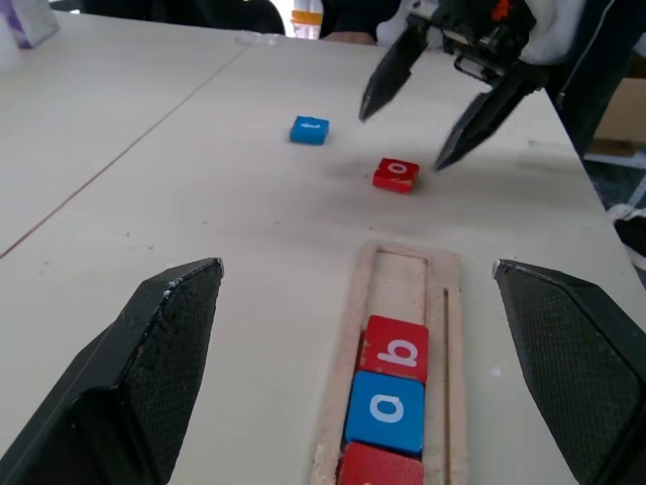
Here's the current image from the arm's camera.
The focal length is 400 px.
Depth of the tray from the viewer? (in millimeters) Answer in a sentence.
The camera is separated from the tray by 216 mm.
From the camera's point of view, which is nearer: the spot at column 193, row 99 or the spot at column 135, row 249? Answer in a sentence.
Of the spot at column 193, row 99 and the spot at column 135, row 249, the lower depth value goes to the spot at column 135, row 249.
